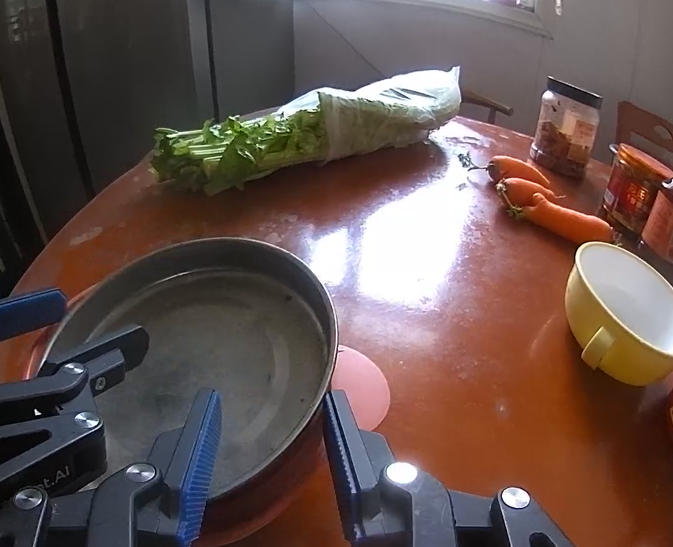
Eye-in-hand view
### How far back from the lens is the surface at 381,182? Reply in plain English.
The camera is 386 millimetres from the surface at 381,182.

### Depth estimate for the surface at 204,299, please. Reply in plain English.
172 millimetres from the camera.

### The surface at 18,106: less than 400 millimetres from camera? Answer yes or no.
no

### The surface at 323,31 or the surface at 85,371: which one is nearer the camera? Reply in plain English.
The nearer one is the surface at 85,371.

